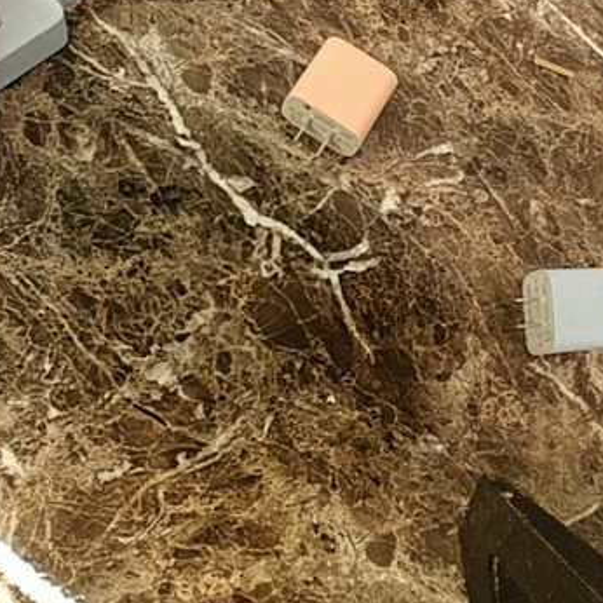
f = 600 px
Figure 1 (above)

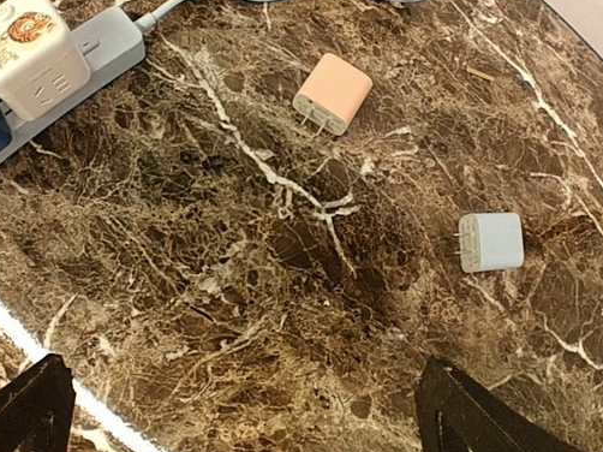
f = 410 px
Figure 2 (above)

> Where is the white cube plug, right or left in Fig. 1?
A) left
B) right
B)
